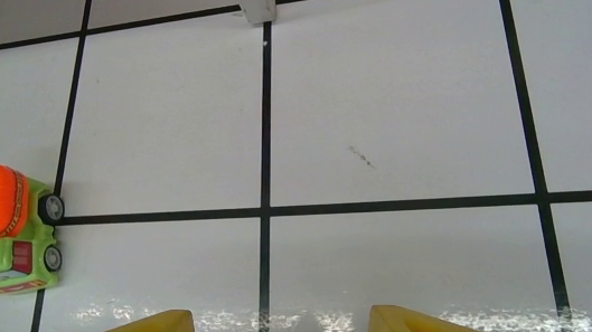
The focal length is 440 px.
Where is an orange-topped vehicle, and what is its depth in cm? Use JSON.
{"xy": [3, 209], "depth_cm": 16.8}
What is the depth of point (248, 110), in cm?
19.2
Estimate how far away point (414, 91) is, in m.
0.176
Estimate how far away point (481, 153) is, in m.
0.162
